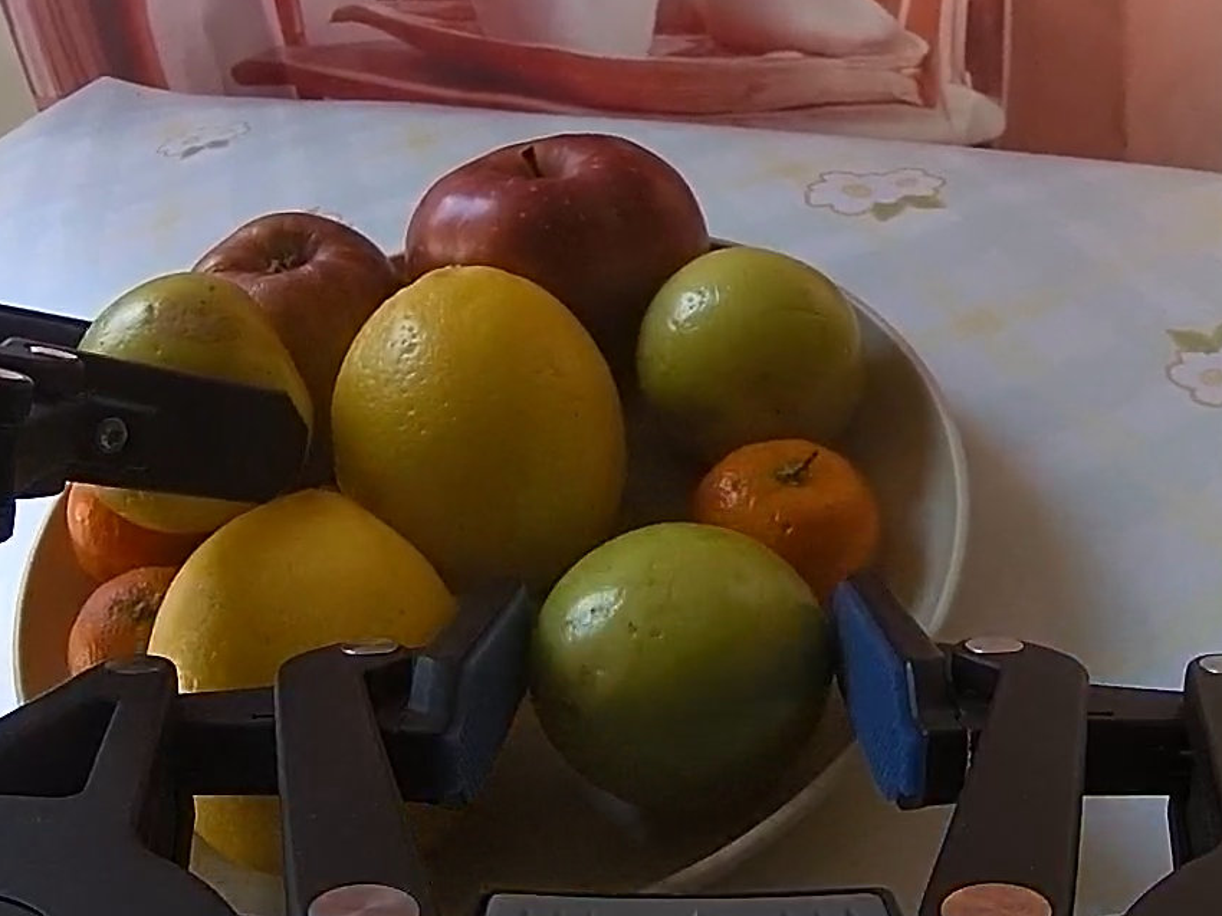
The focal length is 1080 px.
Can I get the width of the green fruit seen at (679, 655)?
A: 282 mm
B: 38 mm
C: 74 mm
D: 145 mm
B
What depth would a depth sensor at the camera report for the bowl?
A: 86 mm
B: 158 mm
B
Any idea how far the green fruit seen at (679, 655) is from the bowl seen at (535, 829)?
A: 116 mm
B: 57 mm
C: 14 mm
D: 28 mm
B
